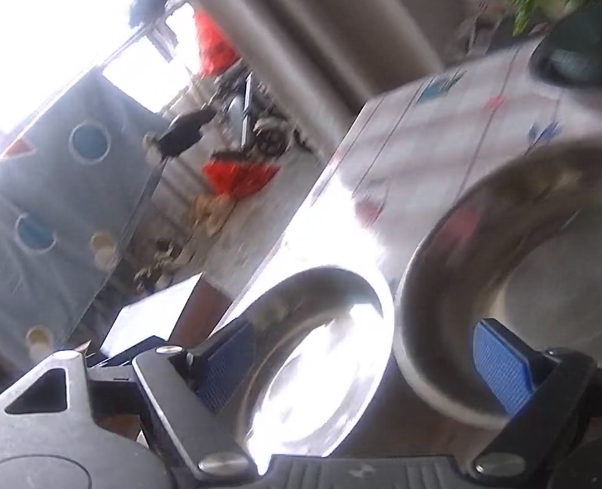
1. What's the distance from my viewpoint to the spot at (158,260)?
around 232 cm
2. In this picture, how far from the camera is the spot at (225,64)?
around 214 cm
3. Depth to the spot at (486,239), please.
around 31 cm
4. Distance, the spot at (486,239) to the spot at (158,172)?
around 235 cm
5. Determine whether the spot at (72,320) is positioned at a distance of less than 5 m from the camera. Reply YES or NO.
YES
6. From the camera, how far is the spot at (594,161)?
around 25 cm
